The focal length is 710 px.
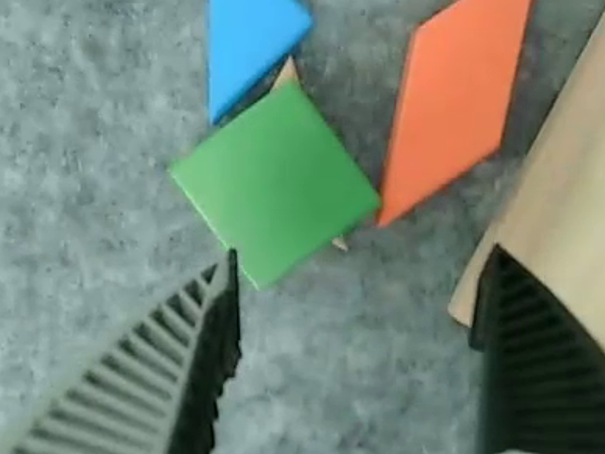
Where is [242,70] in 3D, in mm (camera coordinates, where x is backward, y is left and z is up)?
(-146, 13, 33)

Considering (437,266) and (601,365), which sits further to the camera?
(437,266)

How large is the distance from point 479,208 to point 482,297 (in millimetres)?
48

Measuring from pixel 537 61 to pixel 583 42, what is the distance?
0.037 feet

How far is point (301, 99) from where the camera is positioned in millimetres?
142

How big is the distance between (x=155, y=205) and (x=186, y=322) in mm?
55

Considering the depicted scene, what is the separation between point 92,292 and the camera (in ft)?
0.530

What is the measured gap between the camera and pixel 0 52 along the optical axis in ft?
0.497

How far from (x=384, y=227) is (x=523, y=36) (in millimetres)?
53

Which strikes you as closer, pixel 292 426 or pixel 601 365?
pixel 601 365

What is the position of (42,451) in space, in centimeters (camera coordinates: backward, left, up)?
(-8.6, 3.0, -2.6)

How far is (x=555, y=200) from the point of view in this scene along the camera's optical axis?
160 mm

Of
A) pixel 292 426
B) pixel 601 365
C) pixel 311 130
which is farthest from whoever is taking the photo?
pixel 292 426

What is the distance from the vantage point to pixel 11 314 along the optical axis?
0.531 ft

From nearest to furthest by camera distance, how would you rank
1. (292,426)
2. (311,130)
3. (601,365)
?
(601,365), (311,130), (292,426)

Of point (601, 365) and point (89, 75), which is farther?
point (89, 75)

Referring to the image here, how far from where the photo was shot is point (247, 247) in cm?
14.7

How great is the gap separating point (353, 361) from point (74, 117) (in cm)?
8.4

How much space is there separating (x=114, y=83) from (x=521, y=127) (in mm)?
92

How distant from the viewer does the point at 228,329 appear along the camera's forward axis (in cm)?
11.9

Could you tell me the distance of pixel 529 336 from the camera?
10.5 centimetres

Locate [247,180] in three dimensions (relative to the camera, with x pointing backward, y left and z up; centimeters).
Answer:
(-14.4, 1.1, 1.0)

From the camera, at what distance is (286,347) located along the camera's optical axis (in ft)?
0.543
